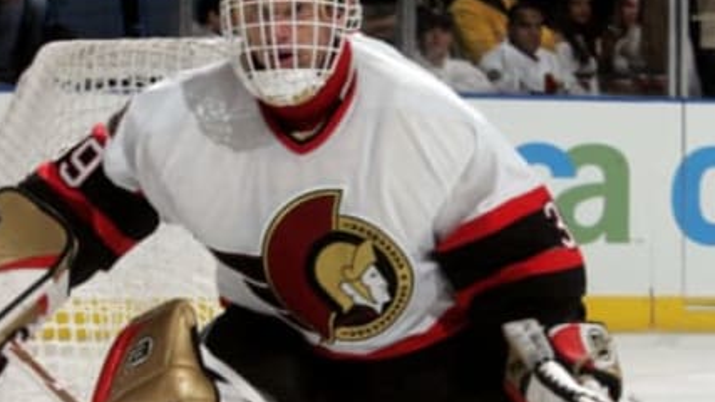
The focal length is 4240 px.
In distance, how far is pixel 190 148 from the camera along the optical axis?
15.1 feet

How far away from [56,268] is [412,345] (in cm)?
41

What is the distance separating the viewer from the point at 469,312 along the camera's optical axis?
4.68m

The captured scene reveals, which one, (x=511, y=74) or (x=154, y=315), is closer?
(x=154, y=315)

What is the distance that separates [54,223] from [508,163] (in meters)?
0.53

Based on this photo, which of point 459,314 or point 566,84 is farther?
point 566,84

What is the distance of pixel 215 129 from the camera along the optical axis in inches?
182

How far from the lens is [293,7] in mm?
4479

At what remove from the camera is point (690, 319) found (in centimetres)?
1289

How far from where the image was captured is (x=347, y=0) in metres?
4.58

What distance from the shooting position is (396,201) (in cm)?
455

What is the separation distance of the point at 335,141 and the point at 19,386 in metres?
2.11

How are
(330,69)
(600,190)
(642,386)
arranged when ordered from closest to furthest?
(330,69) → (642,386) → (600,190)

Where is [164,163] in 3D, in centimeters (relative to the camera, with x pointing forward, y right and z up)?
(465, -21, 4)

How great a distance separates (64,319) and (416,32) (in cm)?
593

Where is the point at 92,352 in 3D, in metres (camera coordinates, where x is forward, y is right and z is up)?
(6.78, -0.42, -0.24)

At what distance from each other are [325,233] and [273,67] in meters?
0.21

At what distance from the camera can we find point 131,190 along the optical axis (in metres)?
4.78

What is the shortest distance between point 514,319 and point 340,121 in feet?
0.93

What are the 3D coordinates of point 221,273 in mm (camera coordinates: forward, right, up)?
(4950, -158, -85)

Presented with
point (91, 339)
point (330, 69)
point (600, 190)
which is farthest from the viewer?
point (600, 190)

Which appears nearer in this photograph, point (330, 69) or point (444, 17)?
point (330, 69)

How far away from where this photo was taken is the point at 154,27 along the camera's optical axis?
1259cm
